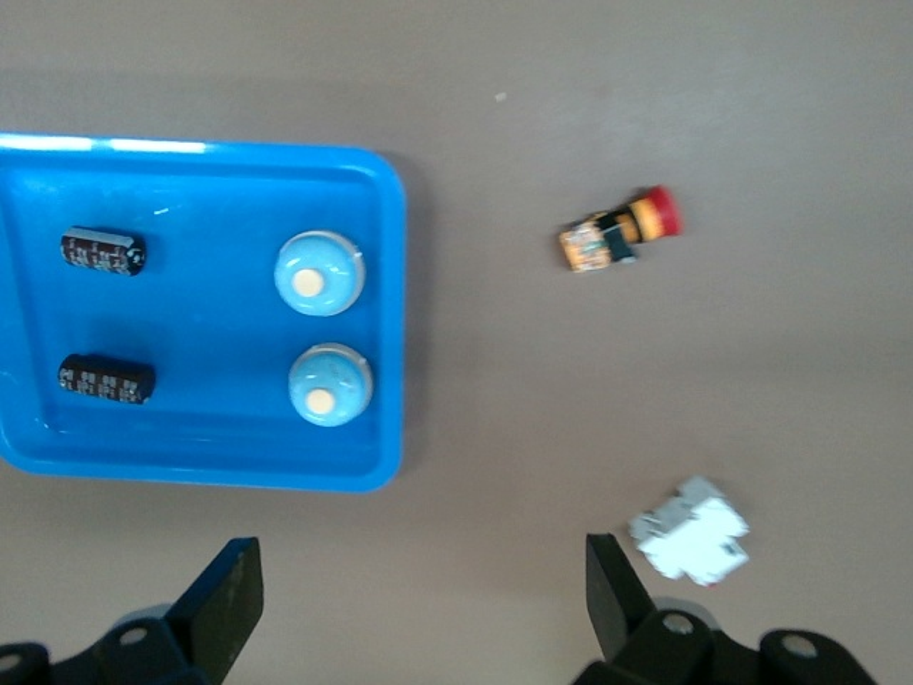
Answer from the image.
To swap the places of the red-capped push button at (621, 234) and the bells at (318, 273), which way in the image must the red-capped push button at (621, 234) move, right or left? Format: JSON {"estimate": "left"}
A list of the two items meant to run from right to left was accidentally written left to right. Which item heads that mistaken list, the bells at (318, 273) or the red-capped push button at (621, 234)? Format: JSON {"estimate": "the bells"}
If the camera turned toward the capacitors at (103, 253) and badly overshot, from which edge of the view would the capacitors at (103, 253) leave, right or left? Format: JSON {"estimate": "right"}
